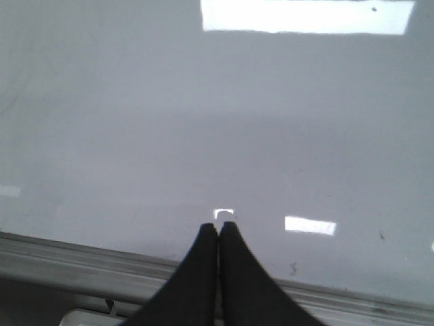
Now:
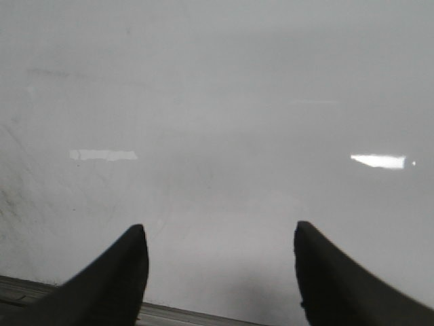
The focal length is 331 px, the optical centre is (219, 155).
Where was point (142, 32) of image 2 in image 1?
out of view
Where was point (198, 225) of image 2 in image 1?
[78, 105]
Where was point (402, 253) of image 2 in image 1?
[362, 151]
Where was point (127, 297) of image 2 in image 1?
on the gripper
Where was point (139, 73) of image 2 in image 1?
out of view
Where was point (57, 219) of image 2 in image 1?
out of view
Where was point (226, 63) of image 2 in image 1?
out of view
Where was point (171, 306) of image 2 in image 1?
[12, 235]
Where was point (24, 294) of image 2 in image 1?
out of view
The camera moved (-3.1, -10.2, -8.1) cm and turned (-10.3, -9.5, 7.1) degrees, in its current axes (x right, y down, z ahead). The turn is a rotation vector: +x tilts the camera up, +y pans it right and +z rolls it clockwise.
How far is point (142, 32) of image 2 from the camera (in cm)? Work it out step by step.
Match in image 1: out of view, so can't triangulate
Depth by eye ≈ 24.1 cm
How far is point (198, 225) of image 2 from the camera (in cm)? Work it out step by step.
Match in image 1: (78, 105)
Lens distortion: small
Without the rotation = (78, 105) rotated by (10.3, 9.5, -7.1) degrees = (126, 61)
Disparity in y = 61 - 225 = -164 px
Pixels from centre = 61 - 155 = -94 px
Depth = (focal length · move down - pixels from centre · move ahead) / disparity = (331 · (-10.2) - (-94) · (-8.1)) / (-164) = (-3376.2 - 761.4) / (-164) = -4137.6 / (-164) = 25.2 cm
